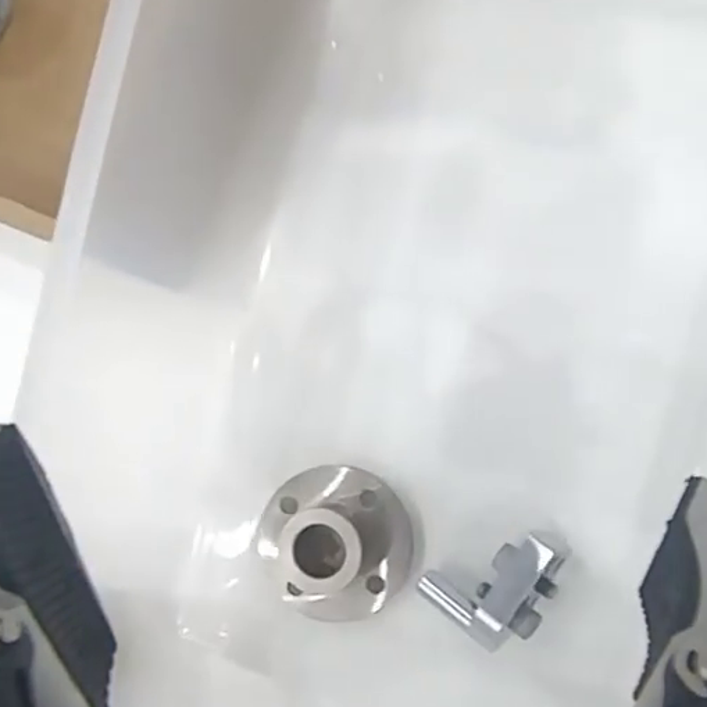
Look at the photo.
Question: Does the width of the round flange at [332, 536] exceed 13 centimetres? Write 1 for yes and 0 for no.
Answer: 0

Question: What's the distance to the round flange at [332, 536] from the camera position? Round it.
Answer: 24 centimetres

